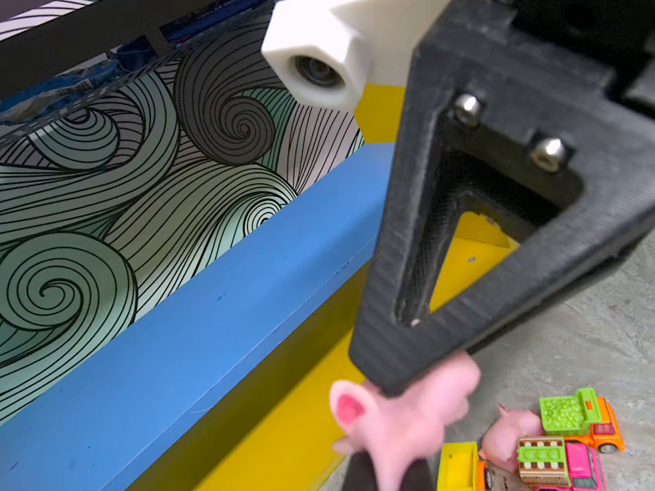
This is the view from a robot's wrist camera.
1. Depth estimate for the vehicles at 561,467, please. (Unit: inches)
8.6 in from the camera.
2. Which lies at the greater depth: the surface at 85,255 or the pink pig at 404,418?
The surface at 85,255 is the farther one.
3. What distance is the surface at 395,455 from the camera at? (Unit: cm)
Close to 8.4 cm.
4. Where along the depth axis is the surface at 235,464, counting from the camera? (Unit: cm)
Estimated at 39.3 cm.
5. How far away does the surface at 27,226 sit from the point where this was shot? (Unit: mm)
The camera is 530 mm from the surface at 27,226.
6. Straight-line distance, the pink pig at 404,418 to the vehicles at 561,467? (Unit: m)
It comes to 0.202 m.
